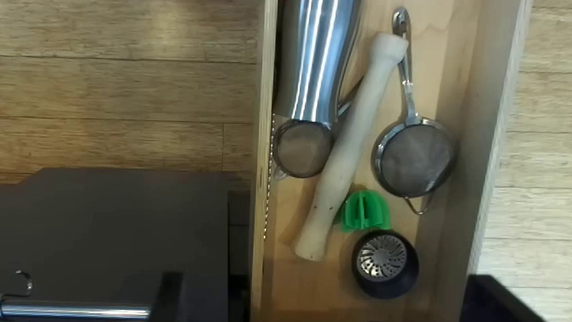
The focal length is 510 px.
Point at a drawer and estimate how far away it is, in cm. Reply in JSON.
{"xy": [469, 15], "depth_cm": 58.8}
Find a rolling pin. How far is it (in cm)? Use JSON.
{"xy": [388, 45], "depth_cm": 56.5}
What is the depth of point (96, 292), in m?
0.59
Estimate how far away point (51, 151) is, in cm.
127.0
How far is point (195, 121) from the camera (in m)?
1.24
